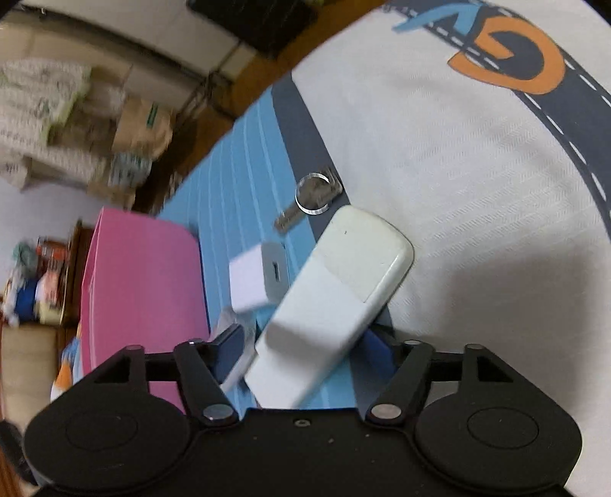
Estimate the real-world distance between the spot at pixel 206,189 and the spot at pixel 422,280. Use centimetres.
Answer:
24.0 centimetres
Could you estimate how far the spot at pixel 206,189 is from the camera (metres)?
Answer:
0.280 metres
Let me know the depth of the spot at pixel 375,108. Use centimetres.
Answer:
15.0 centimetres
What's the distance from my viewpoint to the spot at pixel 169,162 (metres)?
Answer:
1.569 metres
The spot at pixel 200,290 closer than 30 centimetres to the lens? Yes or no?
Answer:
yes
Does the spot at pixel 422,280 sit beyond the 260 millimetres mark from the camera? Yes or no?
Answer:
no
